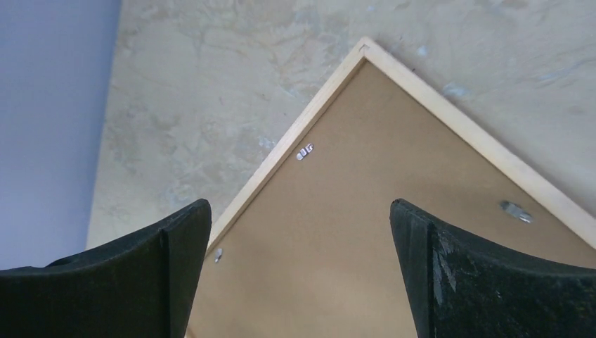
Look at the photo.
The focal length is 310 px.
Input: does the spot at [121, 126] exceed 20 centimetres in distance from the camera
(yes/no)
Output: yes
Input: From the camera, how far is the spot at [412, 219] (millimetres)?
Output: 121 millimetres
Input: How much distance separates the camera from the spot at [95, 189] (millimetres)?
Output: 562 millimetres
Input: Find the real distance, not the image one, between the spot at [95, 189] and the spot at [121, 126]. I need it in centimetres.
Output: 14.1 centimetres
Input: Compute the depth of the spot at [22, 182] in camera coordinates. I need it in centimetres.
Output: 50.0 centimetres
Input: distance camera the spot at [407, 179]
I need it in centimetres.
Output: 28.0 centimetres
